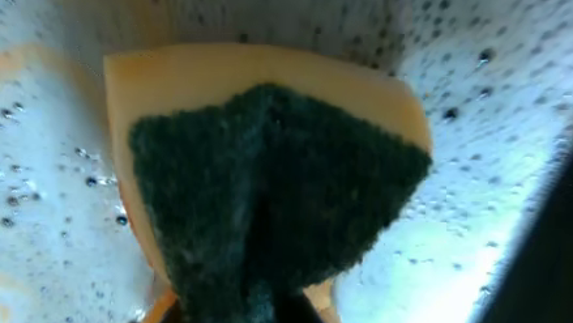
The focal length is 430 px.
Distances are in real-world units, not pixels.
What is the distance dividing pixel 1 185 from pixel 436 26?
10.2 centimetres

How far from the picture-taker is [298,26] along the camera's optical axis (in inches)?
3.32

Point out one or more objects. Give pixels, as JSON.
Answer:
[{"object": "green-and-yellow sponge", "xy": [269, 196]}]

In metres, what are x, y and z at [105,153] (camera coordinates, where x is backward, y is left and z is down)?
(-0.091, 0.041, -0.002)

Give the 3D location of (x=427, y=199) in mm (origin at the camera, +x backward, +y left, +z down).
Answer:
(-110, -34, 9)

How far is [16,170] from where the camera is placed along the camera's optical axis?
0.09 meters

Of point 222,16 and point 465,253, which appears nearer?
point 222,16

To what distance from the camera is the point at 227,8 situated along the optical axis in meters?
0.08

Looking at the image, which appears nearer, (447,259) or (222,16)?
(222,16)

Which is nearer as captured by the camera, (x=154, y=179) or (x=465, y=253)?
(x=154, y=179)

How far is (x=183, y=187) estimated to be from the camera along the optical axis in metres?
0.07

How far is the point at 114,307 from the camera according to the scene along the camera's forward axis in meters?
0.11

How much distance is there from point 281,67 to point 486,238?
7.7 cm

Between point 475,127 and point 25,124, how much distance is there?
0.10m

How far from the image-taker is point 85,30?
0.260 ft

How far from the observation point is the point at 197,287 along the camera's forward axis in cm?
7.3

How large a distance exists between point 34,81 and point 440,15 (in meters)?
0.08

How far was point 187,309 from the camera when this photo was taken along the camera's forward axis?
0.07 meters
